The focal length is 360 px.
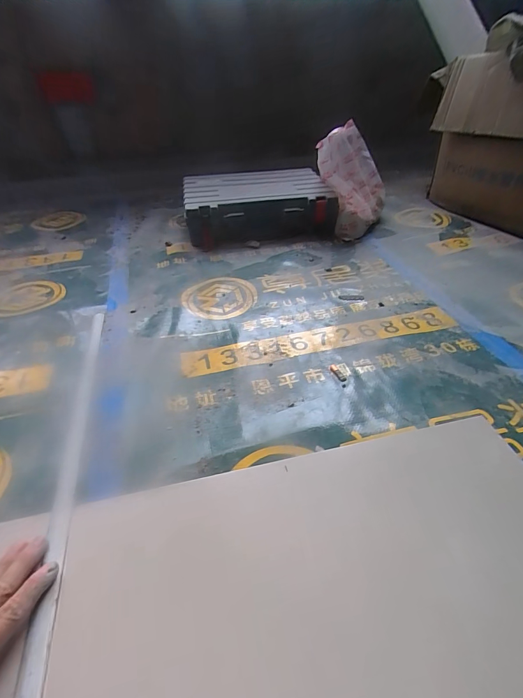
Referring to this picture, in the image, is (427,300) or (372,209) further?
(372,209)

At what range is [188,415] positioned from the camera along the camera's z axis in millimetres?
563

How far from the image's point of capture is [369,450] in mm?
445

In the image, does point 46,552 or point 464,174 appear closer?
point 46,552

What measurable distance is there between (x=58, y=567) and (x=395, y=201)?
1.349 meters

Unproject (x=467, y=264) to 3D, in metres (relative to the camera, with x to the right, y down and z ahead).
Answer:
(0.525, -0.216, 0.908)

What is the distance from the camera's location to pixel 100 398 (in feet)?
1.955

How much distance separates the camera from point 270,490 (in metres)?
0.410

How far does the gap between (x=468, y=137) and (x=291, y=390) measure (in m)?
0.979

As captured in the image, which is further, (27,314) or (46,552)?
(27,314)

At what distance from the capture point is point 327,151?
3.026 feet

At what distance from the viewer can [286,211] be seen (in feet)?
3.344

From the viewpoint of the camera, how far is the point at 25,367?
2.116ft

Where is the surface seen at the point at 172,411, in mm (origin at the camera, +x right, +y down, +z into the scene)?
(-141, 99, 566)

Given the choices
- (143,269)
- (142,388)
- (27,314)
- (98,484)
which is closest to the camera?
(98,484)

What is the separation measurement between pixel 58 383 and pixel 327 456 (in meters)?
0.480

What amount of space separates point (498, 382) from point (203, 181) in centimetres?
101.3

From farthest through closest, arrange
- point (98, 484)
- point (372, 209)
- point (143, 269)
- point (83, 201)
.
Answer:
point (83, 201), point (372, 209), point (143, 269), point (98, 484)

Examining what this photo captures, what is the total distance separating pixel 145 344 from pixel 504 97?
1.085 m

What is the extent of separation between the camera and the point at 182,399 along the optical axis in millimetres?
584

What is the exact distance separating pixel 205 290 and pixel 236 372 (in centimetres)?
28.2

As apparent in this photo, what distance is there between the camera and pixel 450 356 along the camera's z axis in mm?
645

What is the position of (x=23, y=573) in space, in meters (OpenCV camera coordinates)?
(-0.221, 0.208, 0.331)
